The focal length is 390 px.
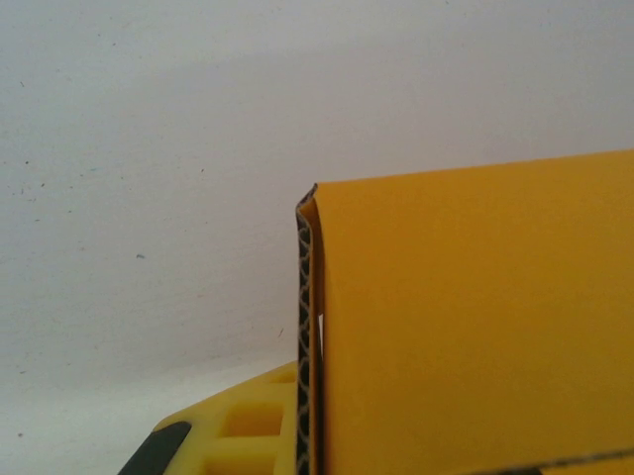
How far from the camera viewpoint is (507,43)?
15.8 cm

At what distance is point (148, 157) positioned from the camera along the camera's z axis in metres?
0.136

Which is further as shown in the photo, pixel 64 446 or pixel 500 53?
pixel 500 53

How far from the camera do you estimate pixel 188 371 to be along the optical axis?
0.129m

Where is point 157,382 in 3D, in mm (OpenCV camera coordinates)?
(-52, 48, 127)

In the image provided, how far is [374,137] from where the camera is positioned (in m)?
0.146

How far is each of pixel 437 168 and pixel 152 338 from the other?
119 mm

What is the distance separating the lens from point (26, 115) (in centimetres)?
13.3

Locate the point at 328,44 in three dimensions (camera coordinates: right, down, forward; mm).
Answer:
(6, -74, 149)

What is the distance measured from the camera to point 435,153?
148 mm

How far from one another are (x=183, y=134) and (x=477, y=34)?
0.124m

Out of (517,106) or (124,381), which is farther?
(517,106)

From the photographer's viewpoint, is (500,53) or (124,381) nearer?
(124,381)

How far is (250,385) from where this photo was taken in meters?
0.079

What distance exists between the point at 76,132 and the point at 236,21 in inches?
2.78

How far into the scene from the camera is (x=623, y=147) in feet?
0.520

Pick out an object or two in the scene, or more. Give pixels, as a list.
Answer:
- upright double wall (309, 336)

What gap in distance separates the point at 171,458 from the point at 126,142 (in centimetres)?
11.2
